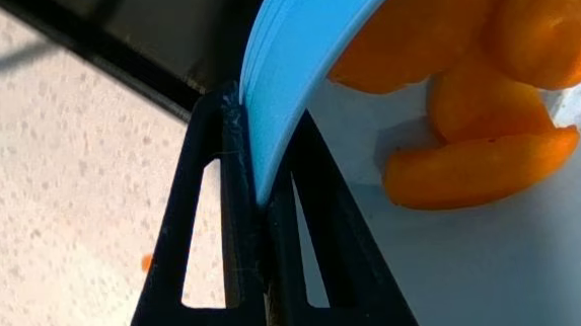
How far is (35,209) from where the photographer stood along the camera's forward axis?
0.295 m

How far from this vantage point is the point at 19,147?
270 mm

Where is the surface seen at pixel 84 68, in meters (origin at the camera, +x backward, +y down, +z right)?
(-0.240, -0.036, -0.078)

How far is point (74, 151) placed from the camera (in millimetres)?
269

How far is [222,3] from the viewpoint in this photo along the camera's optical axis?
0.213 metres

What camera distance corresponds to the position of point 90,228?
0.984 feet

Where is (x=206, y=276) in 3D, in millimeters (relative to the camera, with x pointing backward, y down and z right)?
(-304, 53, -40)

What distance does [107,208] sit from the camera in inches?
11.38

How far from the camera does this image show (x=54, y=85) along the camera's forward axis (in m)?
0.246

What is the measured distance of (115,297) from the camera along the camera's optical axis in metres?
0.332

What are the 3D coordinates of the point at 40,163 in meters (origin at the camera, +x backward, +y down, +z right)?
(-0.276, 0.000, -0.110)

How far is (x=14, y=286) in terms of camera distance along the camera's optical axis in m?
0.339
